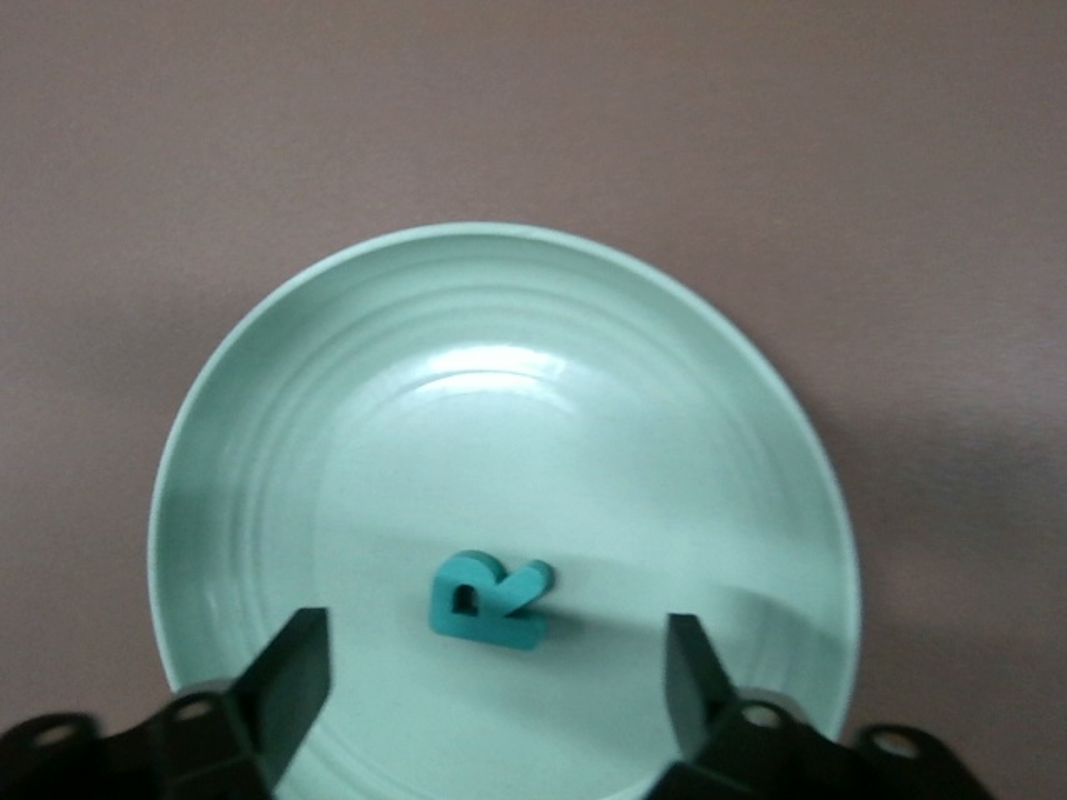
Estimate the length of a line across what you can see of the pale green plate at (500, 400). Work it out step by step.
Physical size ~ 19.2 cm
Opposite edges: (152, 511), (846, 511)
Size in the image = 846 - 152 = 694 px
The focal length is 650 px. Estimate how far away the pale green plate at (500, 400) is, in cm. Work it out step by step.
Depth = focal length * physical size / size in the image = 650 * 19.2 / 694 = 18.0 cm
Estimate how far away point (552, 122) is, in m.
0.189
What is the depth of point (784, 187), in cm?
17.8
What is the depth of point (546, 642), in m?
0.193
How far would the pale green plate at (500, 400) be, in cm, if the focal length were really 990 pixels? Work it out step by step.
Depth = focal length * physical size / size in the image = 990 * 19.2 / 694 = 27.4 cm
